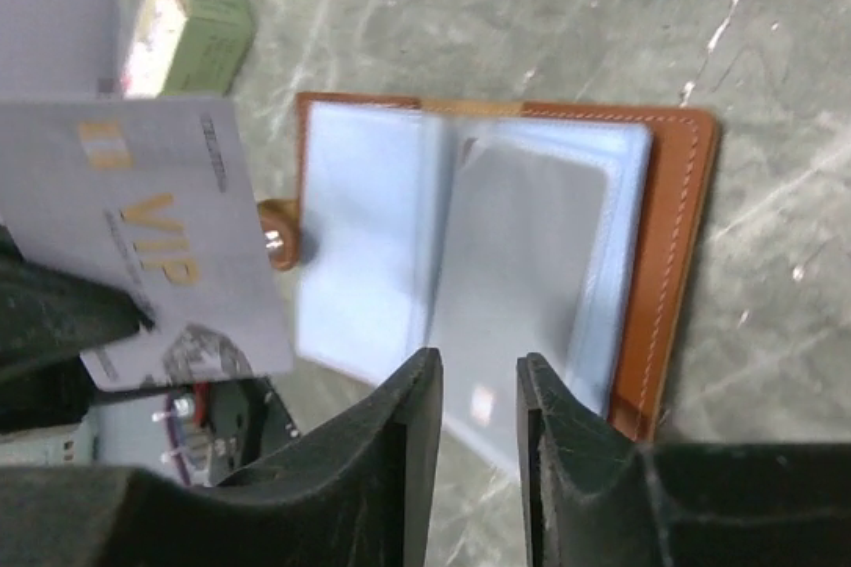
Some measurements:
Q: is the grey card @ (524, 207) too far away for the fingertips if they can only reach 2 cm?
A: yes
Q: gripper close to the small box @ (193, 35): should it move right or left to line up?
A: left
Q: For the small box @ (193, 35) to reach the grey card @ (524, 207), which vertical direction in the image does it need to move?
A: down
